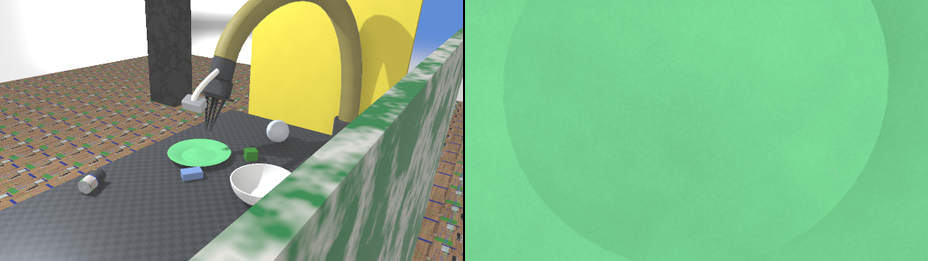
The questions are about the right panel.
<question>I need the actual distance from the spot at pixel (574, 180) to the plate at (689, 106), not the on-screen one. No need to be exact.</question>
<answer>About 4 cm.</answer>
<question>Can you tell if the spot at pixel (476, 223) is more than 7.7 cm away from the camera? Answer yes or no.</question>
<answer>Yes.</answer>
<question>How far is the plate at (689, 106) from me, looking through this camera? No need to be exact.</question>
<answer>About 16 cm.</answer>
<question>depth of the spot at pixel (658, 133)
No need to be exact.</question>
<answer>About 16 cm.</answer>
<question>What depth would a depth sensor at the camera report for the spot at pixel (526, 23)? No need to be exact.</question>
<answer>About 15 cm.</answer>
<question>Please report the distance between the lens and the spot at pixel (750, 109). No need to be exact.</question>
<answer>About 16 cm.</answer>
<question>Estimate depth: the spot at pixel (784, 138). No need to be exact.</question>
<answer>About 17 cm.</answer>
<question>How far does the spot at pixel (589, 244) lie from the point of view of this shot? No need to be exact.</question>
<answer>About 17 cm.</answer>
